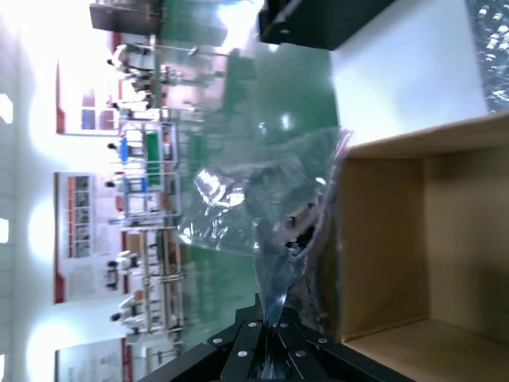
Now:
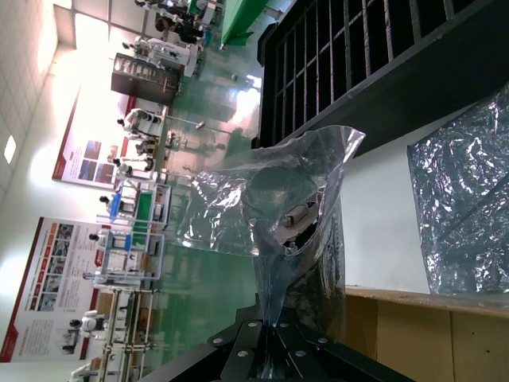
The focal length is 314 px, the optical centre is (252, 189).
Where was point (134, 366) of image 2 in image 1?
[172, 293]
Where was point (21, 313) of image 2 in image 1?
[63, 262]
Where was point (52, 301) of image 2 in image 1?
[86, 248]
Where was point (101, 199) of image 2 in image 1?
[109, 146]
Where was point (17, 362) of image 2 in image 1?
[70, 302]
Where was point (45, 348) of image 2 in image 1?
[92, 288]
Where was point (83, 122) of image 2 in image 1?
[72, 68]
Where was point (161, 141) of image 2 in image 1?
[156, 75]
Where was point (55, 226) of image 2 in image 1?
[71, 179]
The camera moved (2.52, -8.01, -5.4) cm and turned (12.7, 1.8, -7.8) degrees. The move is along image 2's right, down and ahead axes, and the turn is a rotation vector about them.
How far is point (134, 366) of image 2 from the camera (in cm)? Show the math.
Match in image 1: (172, 293)
Lens distortion: small
Without the rotation = (172, 293) rotated by (-12.7, -1.8, 7.8) degrees = (132, 365)
Shift in x = 132 − 134 = -2 px, too small to triangulate
Estimated depth ≈ 568.3 cm
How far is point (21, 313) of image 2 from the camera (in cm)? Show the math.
Match in image 1: (63, 262)
Lens distortion: small
Without the rotation = (63, 262) rotated by (-12.7, -1.8, 7.8) degrees = (21, 312)
Shift in y = 312 − 313 = -1 px, too small to triangulate
Estimated depth ≈ 558.6 cm
